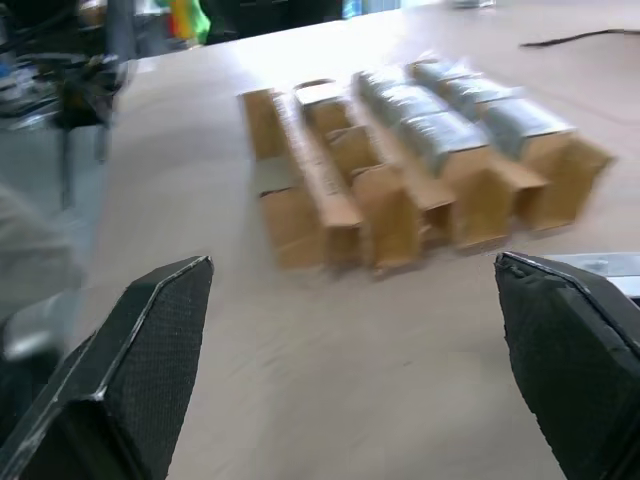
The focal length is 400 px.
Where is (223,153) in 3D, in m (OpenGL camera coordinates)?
(-0.073, 0.068, -0.314)

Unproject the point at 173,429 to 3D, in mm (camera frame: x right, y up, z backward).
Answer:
(-27, -36, -73)

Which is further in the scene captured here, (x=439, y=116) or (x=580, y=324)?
(x=439, y=116)

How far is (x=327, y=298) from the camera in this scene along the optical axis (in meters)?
0.18

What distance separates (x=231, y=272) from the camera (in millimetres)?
203

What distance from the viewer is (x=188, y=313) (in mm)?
84

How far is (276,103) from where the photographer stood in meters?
0.28

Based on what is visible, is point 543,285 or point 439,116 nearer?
point 543,285

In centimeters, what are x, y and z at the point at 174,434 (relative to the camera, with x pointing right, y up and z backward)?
(-2.7, -3.7, -7.4)

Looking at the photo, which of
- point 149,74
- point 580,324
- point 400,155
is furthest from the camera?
point 149,74

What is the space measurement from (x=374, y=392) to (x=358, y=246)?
7.0 centimetres

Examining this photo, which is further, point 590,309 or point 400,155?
point 400,155

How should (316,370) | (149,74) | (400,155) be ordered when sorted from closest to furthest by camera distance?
(316,370) → (400,155) → (149,74)

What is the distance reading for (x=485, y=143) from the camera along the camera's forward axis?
7.67 inches

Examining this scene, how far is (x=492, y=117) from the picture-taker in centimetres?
22.7

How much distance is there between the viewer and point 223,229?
0.23 m

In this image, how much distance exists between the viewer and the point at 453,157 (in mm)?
192

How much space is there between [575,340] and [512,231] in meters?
0.15

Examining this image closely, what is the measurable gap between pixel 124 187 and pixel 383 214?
0.20m

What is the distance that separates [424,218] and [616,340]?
125mm

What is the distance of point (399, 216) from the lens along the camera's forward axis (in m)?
0.19

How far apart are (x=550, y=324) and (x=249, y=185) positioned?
22.5 cm

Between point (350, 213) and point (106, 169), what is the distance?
0.23 m
